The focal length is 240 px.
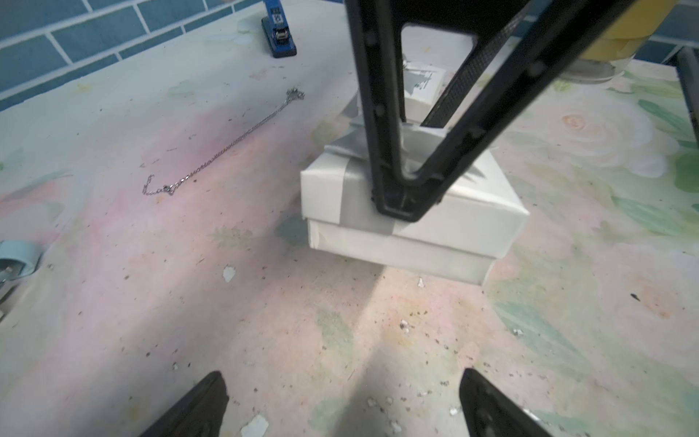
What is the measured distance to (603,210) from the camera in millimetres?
202

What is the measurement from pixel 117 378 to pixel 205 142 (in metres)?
0.199

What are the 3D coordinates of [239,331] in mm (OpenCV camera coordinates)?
(-63, 56, 151)

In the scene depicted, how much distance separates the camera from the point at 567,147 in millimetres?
244

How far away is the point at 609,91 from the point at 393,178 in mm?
407

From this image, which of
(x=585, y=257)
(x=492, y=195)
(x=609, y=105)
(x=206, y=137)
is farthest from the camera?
(x=609, y=105)

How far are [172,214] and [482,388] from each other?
9.11 inches

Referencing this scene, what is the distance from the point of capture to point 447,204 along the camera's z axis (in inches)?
3.35

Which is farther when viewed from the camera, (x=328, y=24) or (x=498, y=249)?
(x=328, y=24)

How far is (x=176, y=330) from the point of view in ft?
0.502

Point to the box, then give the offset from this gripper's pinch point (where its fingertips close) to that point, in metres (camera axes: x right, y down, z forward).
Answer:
(454, 223), offset (0.040, -0.054, -0.007)

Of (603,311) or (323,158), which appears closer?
(323,158)

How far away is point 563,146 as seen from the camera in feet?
0.807

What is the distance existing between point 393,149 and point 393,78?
0.017 metres

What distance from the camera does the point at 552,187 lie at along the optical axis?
0.216 metres

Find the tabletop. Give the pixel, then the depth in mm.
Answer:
[264, 321], 155 mm

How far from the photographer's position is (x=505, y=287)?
16.6 centimetres

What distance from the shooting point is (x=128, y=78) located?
0.331 m

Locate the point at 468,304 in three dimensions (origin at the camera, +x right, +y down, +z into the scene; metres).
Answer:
(0.082, 0.043, 0.159)

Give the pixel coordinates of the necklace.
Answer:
[294, 95]
